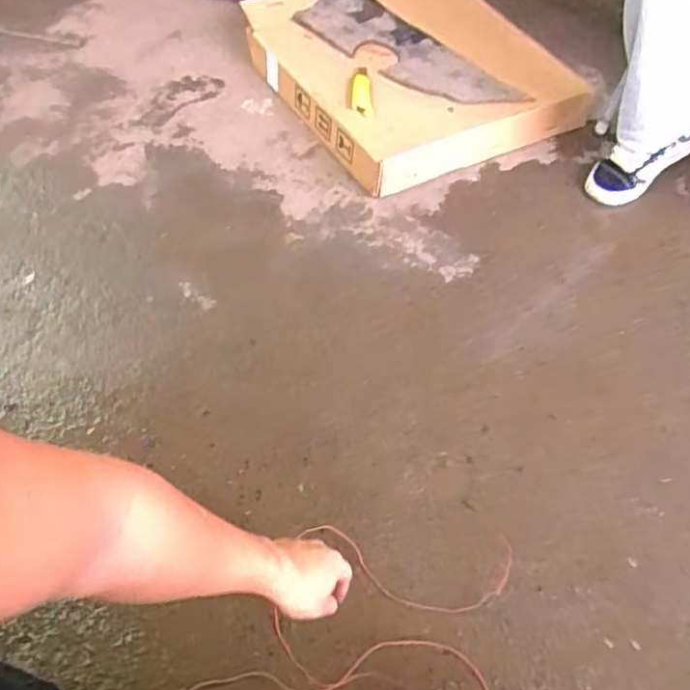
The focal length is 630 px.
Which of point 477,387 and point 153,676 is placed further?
point 477,387

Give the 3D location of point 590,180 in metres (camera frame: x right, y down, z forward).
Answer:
(0.498, -0.332, 1.306)

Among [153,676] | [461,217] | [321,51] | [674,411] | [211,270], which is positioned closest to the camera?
[153,676]

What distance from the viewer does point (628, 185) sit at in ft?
4.244

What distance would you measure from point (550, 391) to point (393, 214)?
0.460 meters

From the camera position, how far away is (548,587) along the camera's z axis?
31.87 inches

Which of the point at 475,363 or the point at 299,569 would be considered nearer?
the point at 299,569

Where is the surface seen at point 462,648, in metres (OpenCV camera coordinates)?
(0.143, 0.369, 0.754)

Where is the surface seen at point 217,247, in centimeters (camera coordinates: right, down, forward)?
(-22.9, -17.4, 113.5)

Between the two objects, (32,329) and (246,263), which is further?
(246,263)

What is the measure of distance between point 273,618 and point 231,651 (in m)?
0.063

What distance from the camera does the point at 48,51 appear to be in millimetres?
1476

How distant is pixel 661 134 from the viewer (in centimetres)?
121.3

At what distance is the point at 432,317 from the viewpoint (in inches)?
42.74

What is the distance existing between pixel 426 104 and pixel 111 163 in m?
0.647

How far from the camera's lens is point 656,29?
102.8cm

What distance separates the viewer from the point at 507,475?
909mm

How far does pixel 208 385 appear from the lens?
94.2 cm

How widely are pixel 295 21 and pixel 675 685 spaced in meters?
1.453

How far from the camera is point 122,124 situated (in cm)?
132.1

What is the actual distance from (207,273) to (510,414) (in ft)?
1.836

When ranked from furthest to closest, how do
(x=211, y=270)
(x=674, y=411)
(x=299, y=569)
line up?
(x=211, y=270), (x=674, y=411), (x=299, y=569)

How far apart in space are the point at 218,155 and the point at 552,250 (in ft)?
2.276
